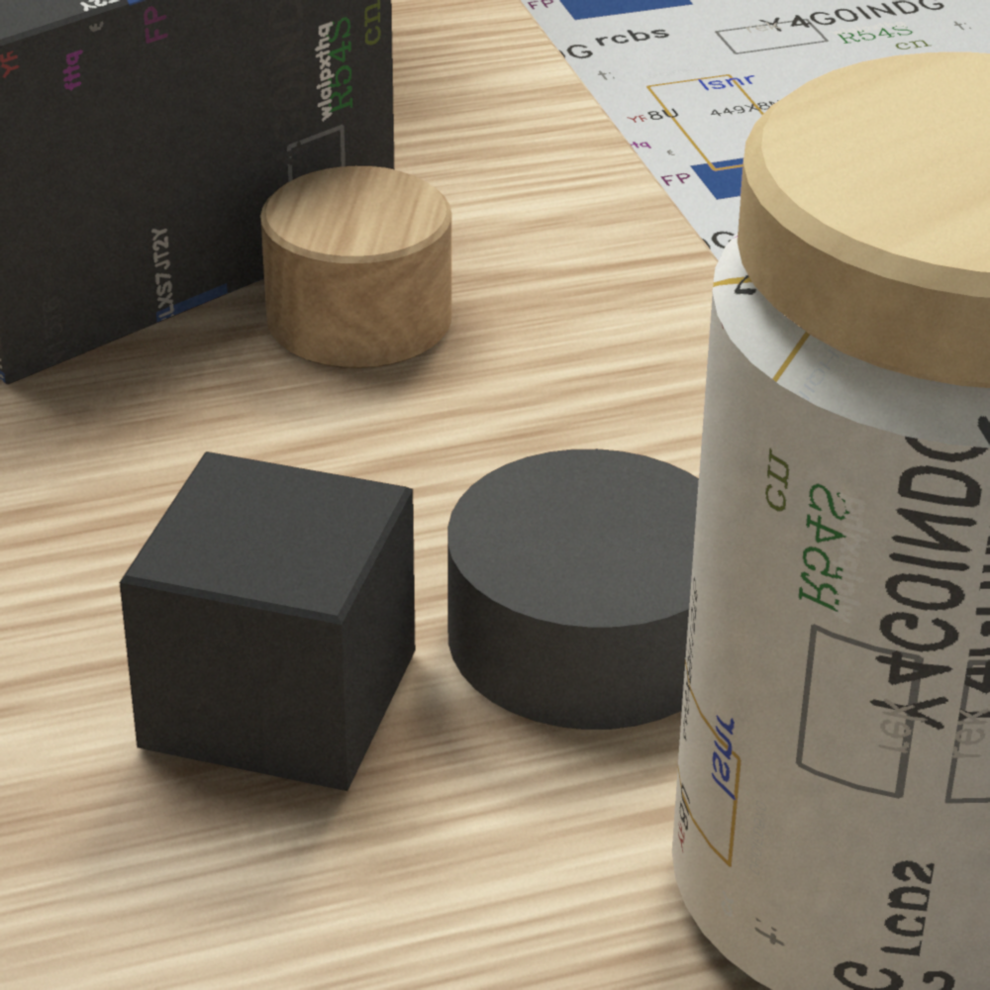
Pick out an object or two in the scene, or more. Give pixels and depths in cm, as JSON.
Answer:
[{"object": "cap", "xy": [574, 587], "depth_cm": 38.0}]

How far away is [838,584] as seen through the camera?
0.289 metres

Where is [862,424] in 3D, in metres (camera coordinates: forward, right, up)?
(0.275, 0.042, 0.008)

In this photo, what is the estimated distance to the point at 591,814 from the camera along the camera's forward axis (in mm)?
370

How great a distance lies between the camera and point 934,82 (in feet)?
0.984

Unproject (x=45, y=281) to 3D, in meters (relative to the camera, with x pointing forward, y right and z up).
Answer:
(0.456, -0.085, 0.040)

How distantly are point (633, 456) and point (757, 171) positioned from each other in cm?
13.0

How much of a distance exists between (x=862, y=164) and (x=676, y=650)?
0.383 feet

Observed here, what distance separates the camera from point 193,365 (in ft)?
1.538

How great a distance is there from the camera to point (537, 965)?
0.345 metres

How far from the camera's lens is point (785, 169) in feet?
0.924

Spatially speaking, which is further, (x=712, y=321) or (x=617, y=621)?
(x=617, y=621)

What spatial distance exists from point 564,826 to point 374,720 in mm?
36

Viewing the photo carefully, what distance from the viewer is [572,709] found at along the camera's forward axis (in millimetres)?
383

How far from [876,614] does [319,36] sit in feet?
0.742

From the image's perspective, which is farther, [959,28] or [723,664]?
[959,28]

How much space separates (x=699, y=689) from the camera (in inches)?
12.75

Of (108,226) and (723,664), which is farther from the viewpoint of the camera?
(108,226)
